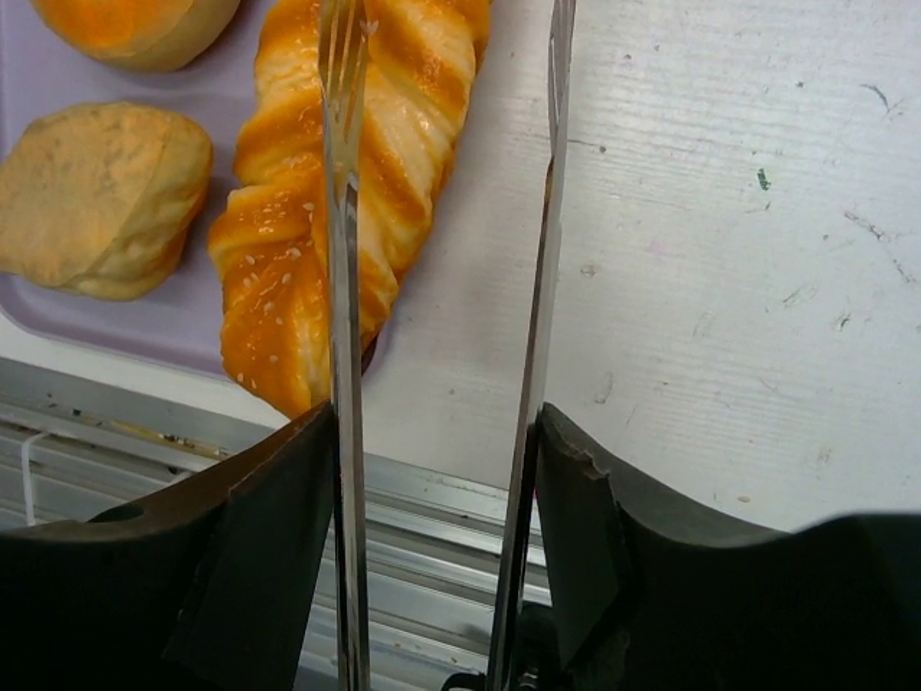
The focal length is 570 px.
Gripper yanks the turnover sideways, camera view: which way does it go, left or right? Answer: right
After swapping the turnover with the braided loaf, is the braided loaf on the left or right side of the turnover, as seen by the camera? Answer: left
Someone directly behind the camera, looking where it looks, wants to face the tray at (58, 333). Should they turn right or left? Answer: left
